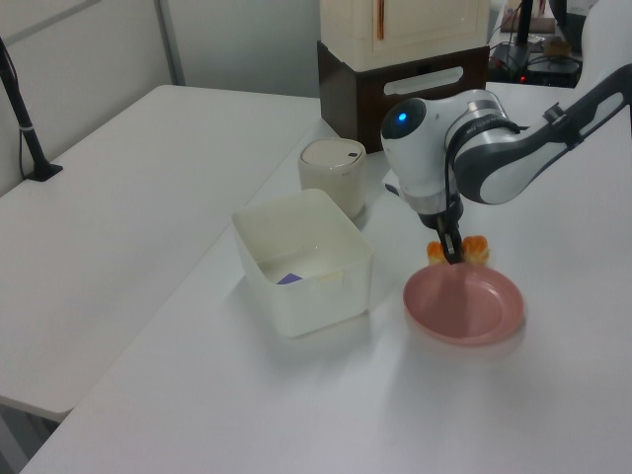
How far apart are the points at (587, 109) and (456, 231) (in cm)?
32.5
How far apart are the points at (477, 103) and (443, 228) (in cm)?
22.4
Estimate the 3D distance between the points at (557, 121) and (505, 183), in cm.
9.8
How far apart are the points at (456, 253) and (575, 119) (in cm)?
31.2
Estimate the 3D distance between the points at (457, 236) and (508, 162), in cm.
27.3
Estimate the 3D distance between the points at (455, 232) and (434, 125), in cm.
24.9
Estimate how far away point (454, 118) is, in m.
0.839
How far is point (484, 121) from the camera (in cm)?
81.4
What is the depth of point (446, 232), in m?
0.990
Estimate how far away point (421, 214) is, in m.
0.972
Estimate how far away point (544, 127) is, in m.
0.762
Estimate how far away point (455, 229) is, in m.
1.014
